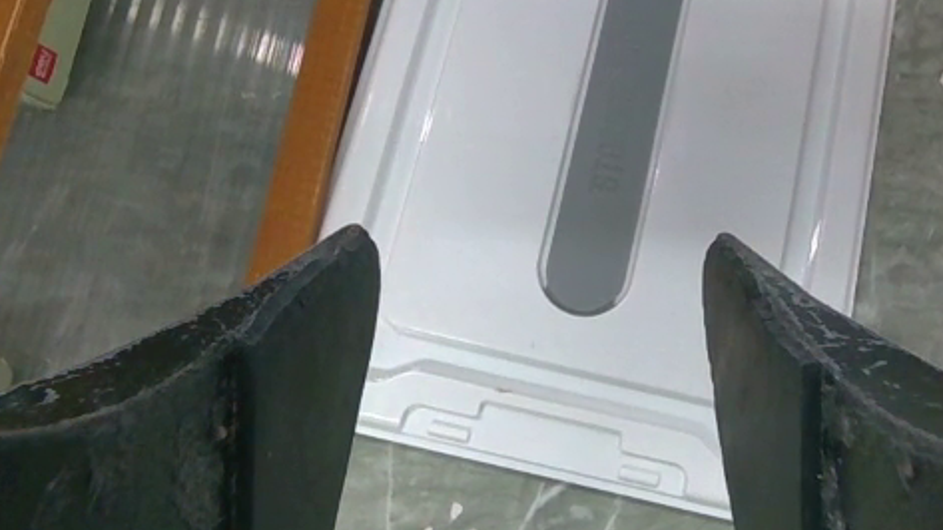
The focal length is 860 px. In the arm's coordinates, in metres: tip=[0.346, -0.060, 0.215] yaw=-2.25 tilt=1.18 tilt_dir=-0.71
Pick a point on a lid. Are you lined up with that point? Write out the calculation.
Lid: at (621, 96)
Spot straight below the gripper: (522, 335)
Gap right in the picture ≈ 0.038 m
Gap up in the picture ≈ 0.098 m
Picture right, in the arm's axes = (cos(yaw), sin(yaw)) = (cos(-2.25), sin(-2.25)) = (-0.628, -0.778)
Picture up, in the arm's axes = (-sin(yaw), cos(yaw)) = (0.778, -0.628)
Move = gap right × picture right + gap up × picture up = 0.038 × (-0.628, -0.778) + 0.098 × (0.778, -0.628) = (0.052, -0.091) m
New position = tip + move = (0.346, -0.060) + (0.052, -0.091) = (0.398, -0.151) m
Distance to move = √(0.052² + (-0.091)²) = 0.105 m
Lined up (within 0.02 m)? 0.105 ≥ 0.02, so no
